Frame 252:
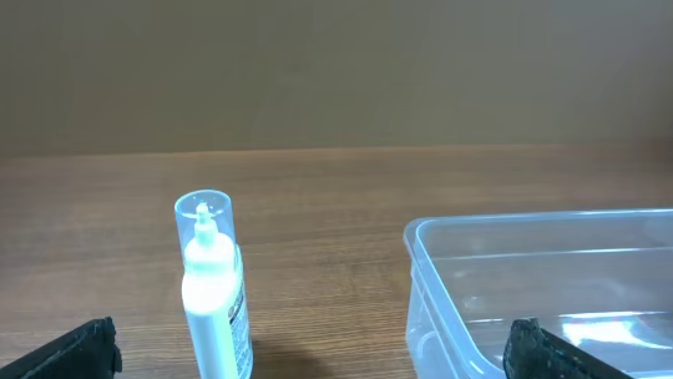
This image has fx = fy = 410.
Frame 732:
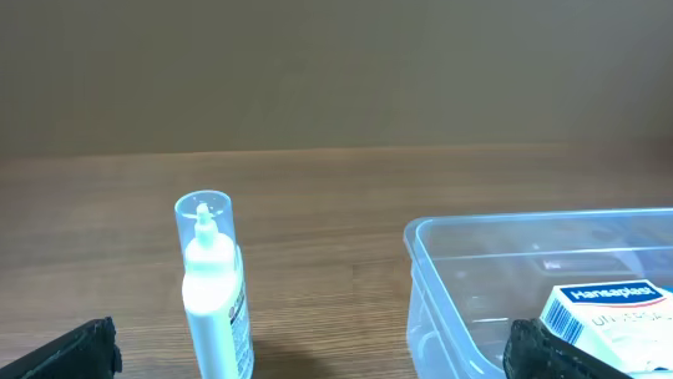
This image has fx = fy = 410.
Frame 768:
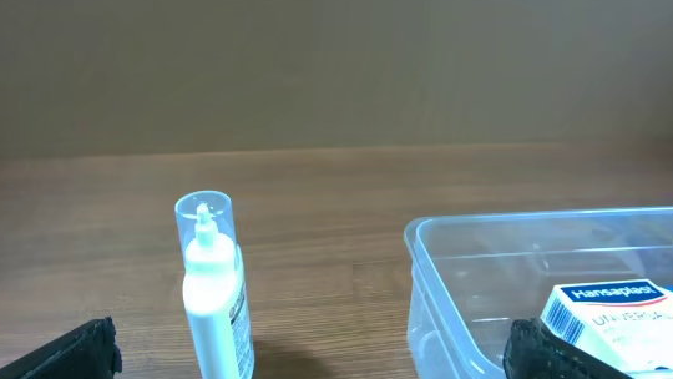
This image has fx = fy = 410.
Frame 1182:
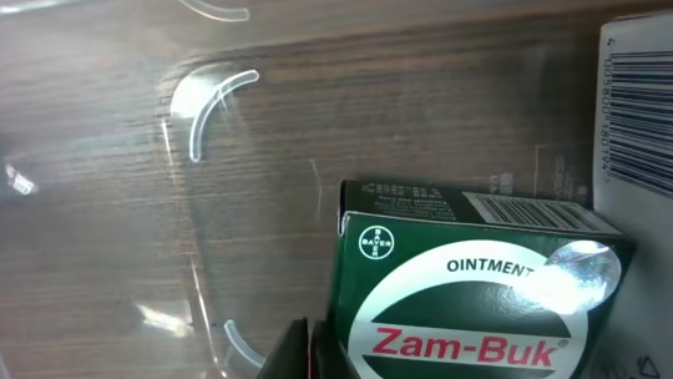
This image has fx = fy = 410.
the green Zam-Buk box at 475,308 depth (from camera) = 0.092 m
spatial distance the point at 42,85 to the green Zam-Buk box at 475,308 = 0.132 m
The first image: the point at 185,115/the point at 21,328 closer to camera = The point at 21,328
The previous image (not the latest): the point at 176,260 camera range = 0.381 m
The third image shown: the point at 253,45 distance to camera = 0.526 m
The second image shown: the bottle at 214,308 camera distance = 0.199 m
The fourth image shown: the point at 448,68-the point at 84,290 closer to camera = The point at 448,68
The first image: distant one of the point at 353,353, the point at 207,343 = The point at 353,353
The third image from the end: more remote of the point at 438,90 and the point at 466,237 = The point at 438,90
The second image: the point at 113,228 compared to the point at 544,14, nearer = The point at 113,228
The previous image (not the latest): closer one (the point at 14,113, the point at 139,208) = The point at 139,208
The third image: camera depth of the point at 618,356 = 0.240 m
